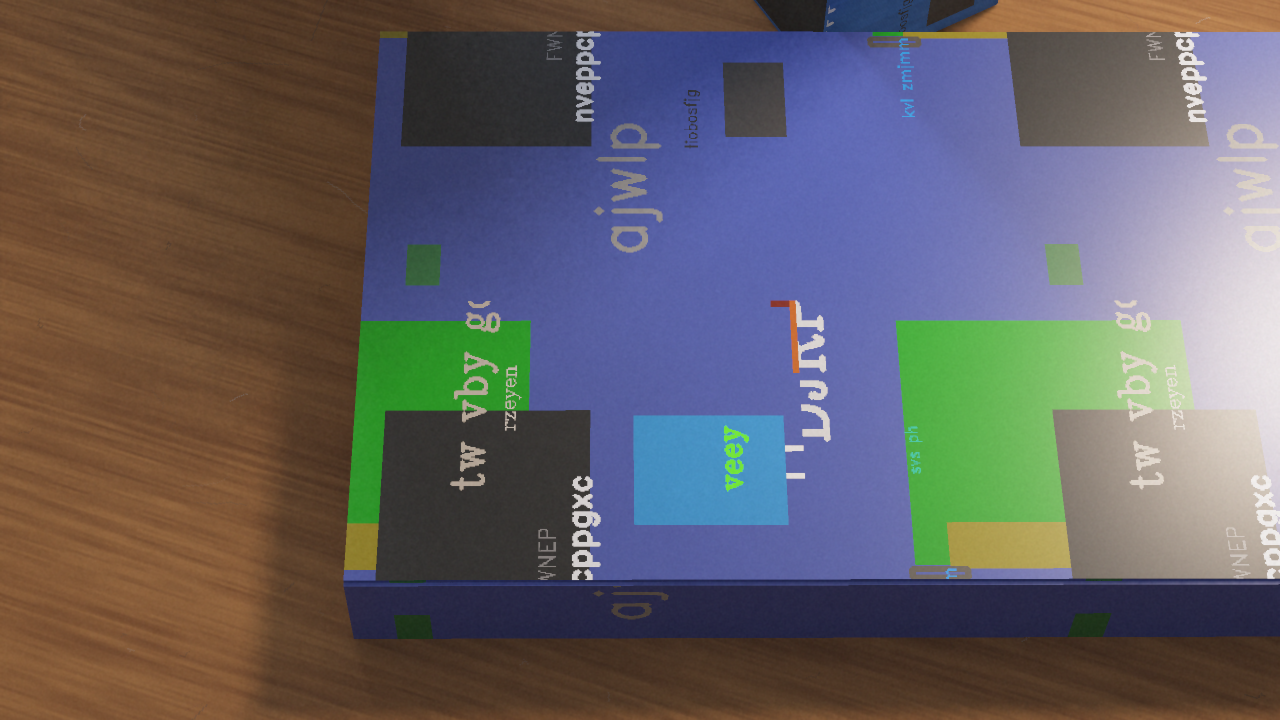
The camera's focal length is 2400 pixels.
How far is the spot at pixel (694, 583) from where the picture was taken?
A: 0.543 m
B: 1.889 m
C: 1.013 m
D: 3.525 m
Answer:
A
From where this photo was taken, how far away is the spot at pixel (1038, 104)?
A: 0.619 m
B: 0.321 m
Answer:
A
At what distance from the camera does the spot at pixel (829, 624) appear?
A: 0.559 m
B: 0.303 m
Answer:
A
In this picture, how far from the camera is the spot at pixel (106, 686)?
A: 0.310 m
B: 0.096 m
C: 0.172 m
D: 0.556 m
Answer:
D
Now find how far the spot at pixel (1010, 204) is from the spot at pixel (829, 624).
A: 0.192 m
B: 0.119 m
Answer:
B
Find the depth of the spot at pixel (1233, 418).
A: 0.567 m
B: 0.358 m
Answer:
A
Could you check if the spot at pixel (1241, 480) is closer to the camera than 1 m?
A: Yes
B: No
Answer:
A
